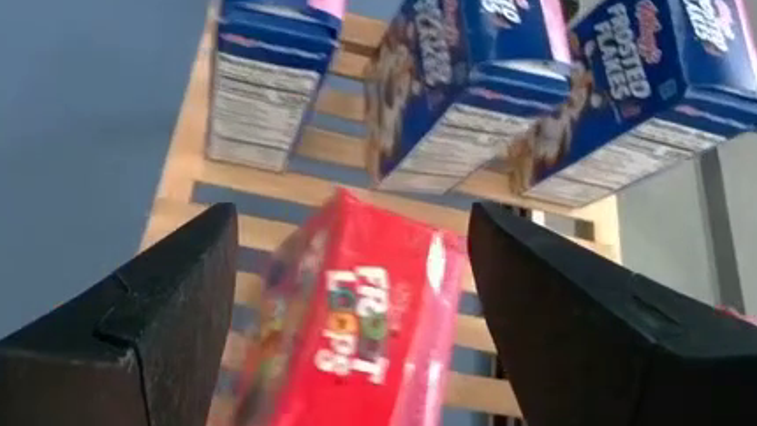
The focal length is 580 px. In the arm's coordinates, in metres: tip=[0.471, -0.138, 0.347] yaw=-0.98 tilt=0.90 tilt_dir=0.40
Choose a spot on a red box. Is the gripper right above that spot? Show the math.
Red box: at (344, 324)
Spot straight below the gripper: (307, 298)
Gap right in the image ≈ 0.009 m
Gap up in the image ≈ -0.008 m
Image right, in the arm's axes = (cos(yaw), sin(yaw)) = (cos(-0.98), sin(-0.98)) = (0.557, -0.830)
Image up, in the arm's axes = (-sin(yaw), cos(yaw)) = (0.830, 0.557)
Move = gap right × image right + gap up × image up = 0.009 × (0.557, -0.830) + (-0.008) × (0.830, 0.557) = (-0.002, -0.012) m
Target = tip + move = (0.471, -0.138) + (-0.002, -0.012) = (0.469, -0.150) m
Distance to move = √((-0.002)² + (-0.012)²) = 0.012 m
Lined up (within 0.02 m)? 0.012 < 0.02, so yes
